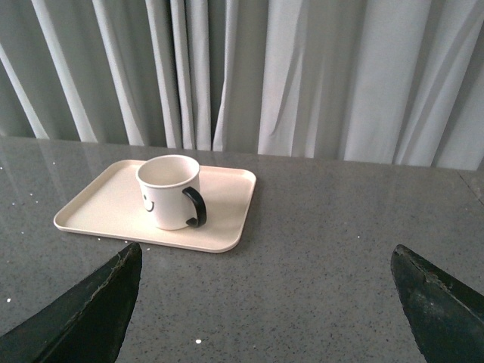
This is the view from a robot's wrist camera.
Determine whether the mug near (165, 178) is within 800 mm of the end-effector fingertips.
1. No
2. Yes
2. Yes
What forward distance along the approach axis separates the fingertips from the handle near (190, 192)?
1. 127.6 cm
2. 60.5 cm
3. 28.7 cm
3. 28.7 cm
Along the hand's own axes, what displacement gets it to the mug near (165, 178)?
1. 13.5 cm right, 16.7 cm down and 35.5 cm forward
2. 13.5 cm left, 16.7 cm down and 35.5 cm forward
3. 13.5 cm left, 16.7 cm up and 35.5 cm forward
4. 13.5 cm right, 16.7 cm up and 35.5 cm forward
2. 13.5 cm left, 16.7 cm down and 35.5 cm forward
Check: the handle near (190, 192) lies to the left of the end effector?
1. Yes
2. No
1. Yes
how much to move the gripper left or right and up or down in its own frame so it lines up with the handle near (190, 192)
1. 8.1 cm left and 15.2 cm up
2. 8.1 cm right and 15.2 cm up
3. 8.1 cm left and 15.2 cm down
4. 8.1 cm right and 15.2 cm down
3. 8.1 cm left and 15.2 cm down
